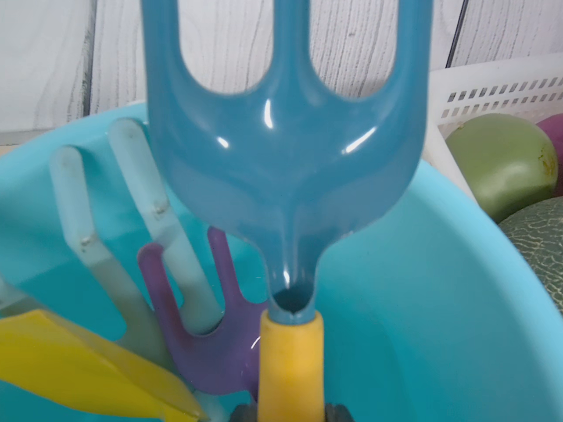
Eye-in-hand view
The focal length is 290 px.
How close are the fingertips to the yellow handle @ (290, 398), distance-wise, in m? 0.023 metres
